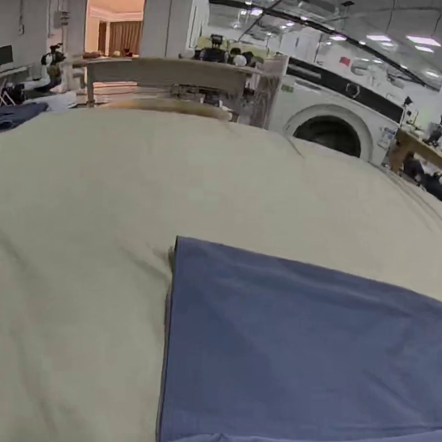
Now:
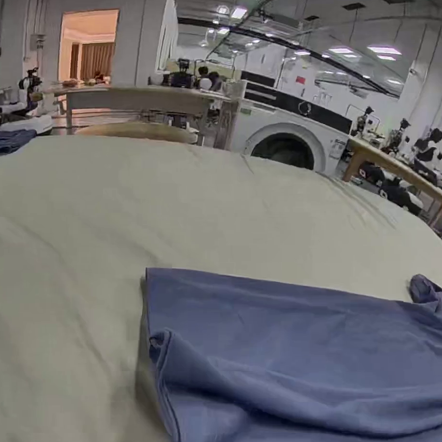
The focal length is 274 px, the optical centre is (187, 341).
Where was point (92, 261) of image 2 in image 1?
[76, 287]
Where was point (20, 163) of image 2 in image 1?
[19, 140]
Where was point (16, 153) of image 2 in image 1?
[20, 128]
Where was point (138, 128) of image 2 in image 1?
[166, 104]
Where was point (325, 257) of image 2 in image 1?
[402, 282]
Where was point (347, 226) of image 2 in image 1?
[416, 235]
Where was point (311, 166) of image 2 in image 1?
[357, 153]
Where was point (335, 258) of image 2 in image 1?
[413, 283]
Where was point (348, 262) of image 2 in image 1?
[426, 291]
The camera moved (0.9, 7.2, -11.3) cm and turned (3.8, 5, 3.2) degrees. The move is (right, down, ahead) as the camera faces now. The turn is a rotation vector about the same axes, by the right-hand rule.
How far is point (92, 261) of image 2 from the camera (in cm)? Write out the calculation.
Same point in image 1: (76, 287)
Lens distortion: too large to triangulate
Estimated depth ~ 30.3 cm
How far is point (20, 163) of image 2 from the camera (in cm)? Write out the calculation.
Same point in image 1: (19, 140)
Lens distortion: too large to triangulate
Estimated depth ~ 49.3 cm
